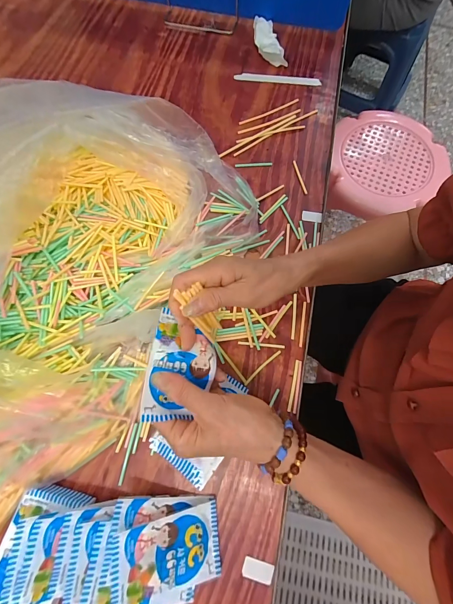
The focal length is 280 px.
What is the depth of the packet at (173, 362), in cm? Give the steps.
Edge pixels: (166, 307), (143, 422)
True size ~ 11.4 cm
Size in pixels = sqrt((166 - 143)**2 + (422 - 307)**2) = 117 px
Distance from the camera = focal length * true size / size in pixels = 280 * 11.4 / 117 = 27.3 cm
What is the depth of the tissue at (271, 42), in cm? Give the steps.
Edge pixels: (256, 16), (277, 67)
True size ~ 10.8 cm
Size in pixels = sqrt((277 - 256)**2 + (67 - 16)**2) = 55 px
Distance from the camera = focal length * true size / size in pixels = 280 * 10.8 / 55 = 55.0 cm
